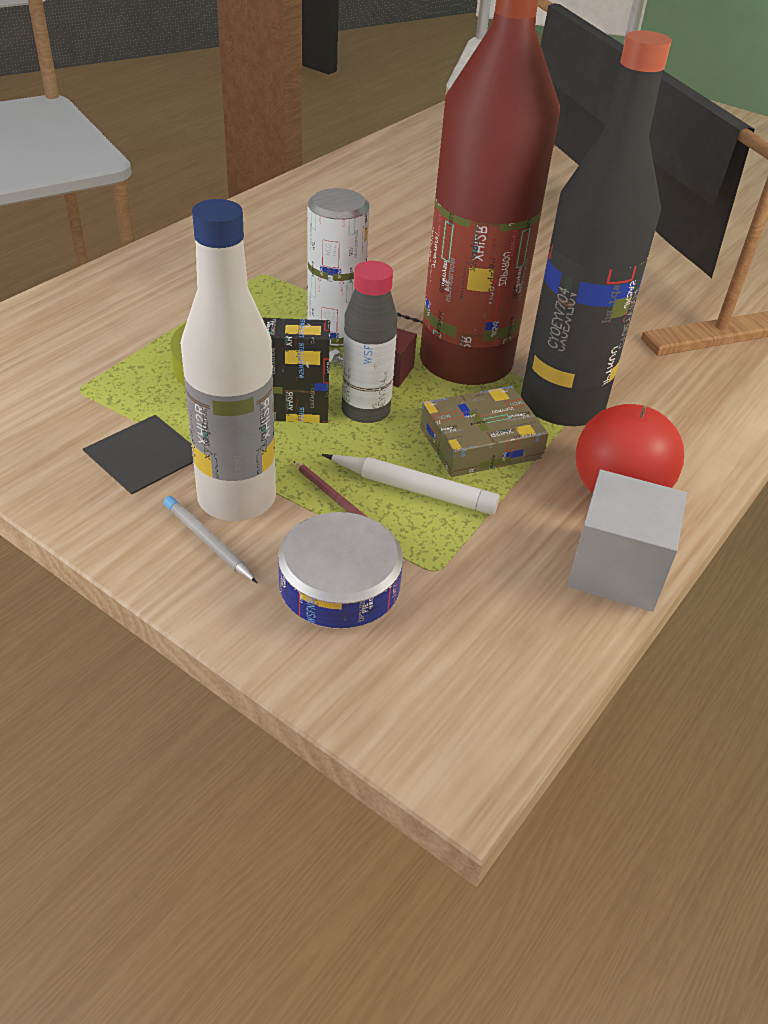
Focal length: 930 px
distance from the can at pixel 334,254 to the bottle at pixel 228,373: 24.3 centimeters
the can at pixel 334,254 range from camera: 80.2 centimeters
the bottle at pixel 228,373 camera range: 60.6 centimeters
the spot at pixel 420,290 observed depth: 95.8 centimeters
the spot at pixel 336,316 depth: 84.4 centimeters
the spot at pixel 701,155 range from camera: 88.2 centimeters
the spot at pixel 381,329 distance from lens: 73.1 centimeters
